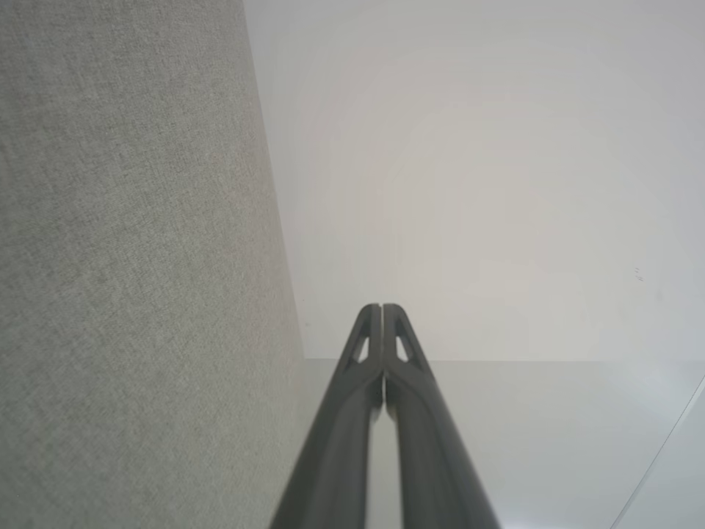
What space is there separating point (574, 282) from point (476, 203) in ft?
0.728

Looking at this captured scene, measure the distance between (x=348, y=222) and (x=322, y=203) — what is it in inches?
2.24

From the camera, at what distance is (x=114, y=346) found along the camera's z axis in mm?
185

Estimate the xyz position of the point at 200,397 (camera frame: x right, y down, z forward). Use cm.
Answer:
(-10.4, 9.1, 25.9)

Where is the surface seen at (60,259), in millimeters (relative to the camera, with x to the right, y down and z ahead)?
(-120, -2, 157)

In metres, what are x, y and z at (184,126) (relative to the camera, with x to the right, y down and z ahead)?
(-0.107, -0.089, 0.237)

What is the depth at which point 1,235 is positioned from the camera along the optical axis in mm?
134

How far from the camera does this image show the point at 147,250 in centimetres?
20.5

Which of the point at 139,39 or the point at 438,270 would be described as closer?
the point at 139,39

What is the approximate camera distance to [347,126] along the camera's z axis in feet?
1.909

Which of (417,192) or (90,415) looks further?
(417,192)

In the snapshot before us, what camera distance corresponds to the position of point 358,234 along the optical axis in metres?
0.672

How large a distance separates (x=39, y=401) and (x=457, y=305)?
0.627 m

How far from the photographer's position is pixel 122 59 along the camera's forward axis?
184 mm

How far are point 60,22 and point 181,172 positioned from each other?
0.311ft

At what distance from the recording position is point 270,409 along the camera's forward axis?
1.307 ft

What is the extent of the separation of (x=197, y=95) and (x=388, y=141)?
373 millimetres

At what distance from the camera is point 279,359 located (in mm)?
427

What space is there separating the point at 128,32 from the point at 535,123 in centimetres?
50.5

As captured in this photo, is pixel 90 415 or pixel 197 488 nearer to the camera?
pixel 90 415

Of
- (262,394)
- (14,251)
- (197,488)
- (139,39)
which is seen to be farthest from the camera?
(262,394)

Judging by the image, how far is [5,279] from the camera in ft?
0.447

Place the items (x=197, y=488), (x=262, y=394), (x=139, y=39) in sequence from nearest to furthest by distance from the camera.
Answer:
(x=139, y=39) < (x=197, y=488) < (x=262, y=394)
